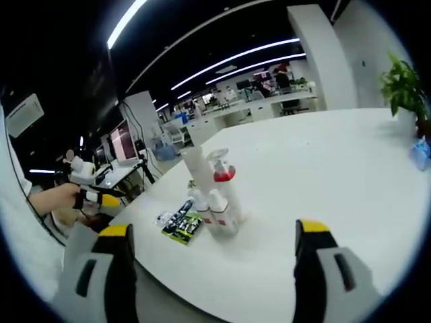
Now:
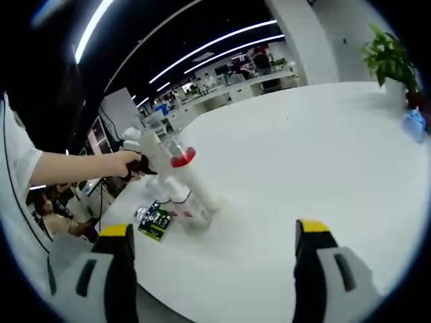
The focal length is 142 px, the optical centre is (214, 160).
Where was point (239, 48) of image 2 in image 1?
[261, 64]
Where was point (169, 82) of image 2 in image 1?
[190, 91]
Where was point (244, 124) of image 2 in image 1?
[267, 144]
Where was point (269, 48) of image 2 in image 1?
[290, 66]
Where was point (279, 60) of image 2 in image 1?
[299, 80]
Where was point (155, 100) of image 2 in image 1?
[175, 107]
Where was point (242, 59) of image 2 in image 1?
[263, 76]
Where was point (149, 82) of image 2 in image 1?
[171, 88]
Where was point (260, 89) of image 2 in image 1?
[280, 108]
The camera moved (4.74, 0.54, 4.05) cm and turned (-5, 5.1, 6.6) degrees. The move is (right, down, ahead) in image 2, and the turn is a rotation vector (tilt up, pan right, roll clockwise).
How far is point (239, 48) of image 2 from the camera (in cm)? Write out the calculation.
Same point in image 1: (261, 64)
Lens distortion: too large to triangulate
Estimated depth ≈ 391.4 cm
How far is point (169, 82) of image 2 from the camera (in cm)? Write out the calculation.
Same point in image 1: (190, 91)
Lens distortion: too large to triangulate
Estimated depth ≈ 469.4 cm
